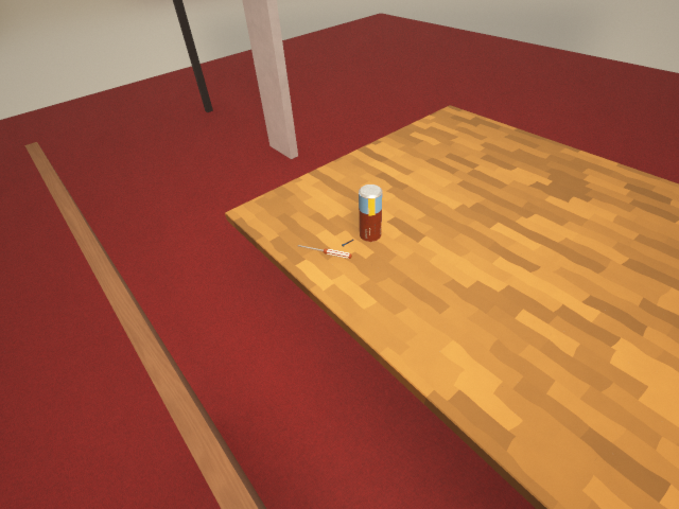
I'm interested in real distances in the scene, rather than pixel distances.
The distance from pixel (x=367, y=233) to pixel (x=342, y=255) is 8.1 cm.
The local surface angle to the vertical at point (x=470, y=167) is 90 degrees.
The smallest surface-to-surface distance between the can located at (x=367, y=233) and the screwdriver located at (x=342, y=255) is 5.9 cm.
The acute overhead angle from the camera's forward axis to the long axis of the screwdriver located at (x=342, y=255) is 68 degrees.
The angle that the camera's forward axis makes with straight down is 47 degrees.
